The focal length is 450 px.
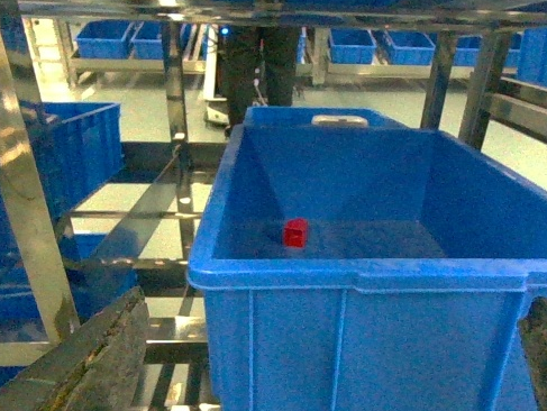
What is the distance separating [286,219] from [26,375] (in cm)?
71.3

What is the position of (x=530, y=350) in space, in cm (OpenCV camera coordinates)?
(5.5, 3.1, 9.3)

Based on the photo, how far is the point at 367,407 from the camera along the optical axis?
0.366 m

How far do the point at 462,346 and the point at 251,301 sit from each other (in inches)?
6.67

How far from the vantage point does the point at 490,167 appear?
0.565 metres

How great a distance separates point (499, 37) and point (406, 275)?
895 mm

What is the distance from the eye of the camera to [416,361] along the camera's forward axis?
1.130ft

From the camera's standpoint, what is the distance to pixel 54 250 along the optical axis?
43.4 cm

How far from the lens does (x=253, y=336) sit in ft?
1.080

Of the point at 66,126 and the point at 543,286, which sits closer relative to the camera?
the point at 543,286

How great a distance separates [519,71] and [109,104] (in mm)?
1049

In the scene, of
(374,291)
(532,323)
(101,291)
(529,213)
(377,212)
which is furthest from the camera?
(377,212)

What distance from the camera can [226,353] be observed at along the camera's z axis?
34.2 centimetres

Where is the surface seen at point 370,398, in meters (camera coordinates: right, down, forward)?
(0.079, 0.158, 0.362)

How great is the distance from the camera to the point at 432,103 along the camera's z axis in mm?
1087

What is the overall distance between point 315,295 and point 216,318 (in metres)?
0.075

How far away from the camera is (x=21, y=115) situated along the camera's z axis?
370 mm

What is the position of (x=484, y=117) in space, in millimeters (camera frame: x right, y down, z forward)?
(515, -216, 1062)

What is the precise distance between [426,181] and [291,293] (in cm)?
53.2

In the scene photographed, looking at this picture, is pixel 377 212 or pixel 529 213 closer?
pixel 529 213

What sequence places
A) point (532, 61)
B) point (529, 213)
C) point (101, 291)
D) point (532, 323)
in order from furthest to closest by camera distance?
1. point (532, 61)
2. point (101, 291)
3. point (529, 213)
4. point (532, 323)

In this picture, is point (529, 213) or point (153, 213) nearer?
point (529, 213)

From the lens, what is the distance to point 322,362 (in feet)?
1.125
